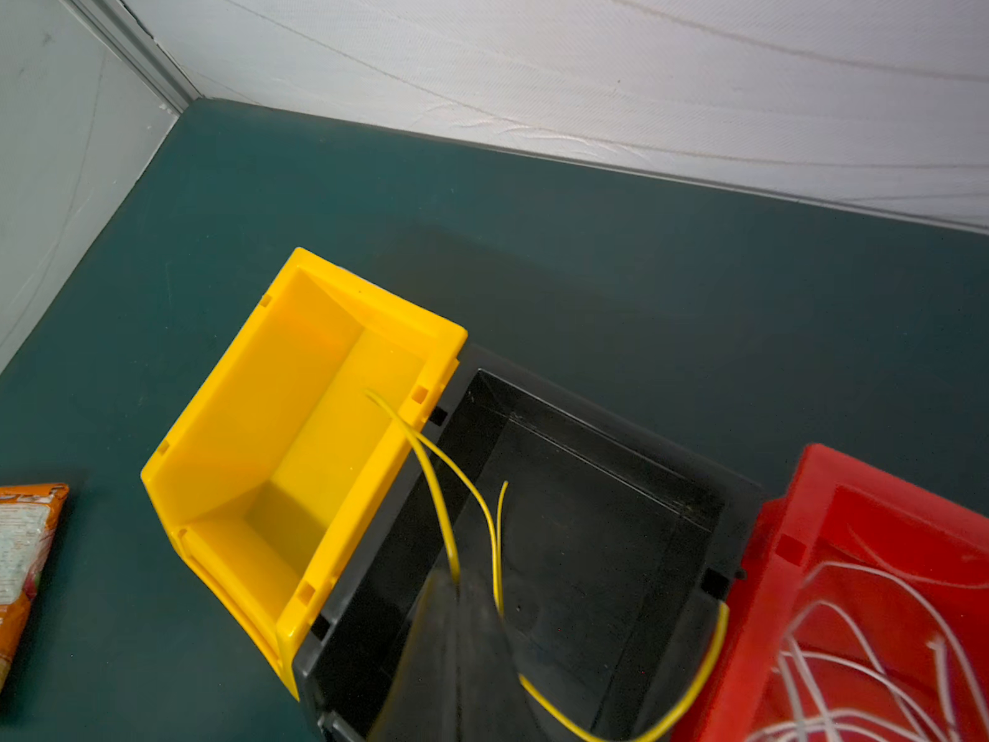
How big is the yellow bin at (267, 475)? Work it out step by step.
Physical size ≈ 17.3 cm
Edge pixels: (215, 592), (365, 281)
Size in the image = √((365 - 215)² + (592 - 281)²) = 345 px
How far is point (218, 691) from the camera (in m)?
0.248
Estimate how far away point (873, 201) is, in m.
0.263
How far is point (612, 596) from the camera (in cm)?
20.8
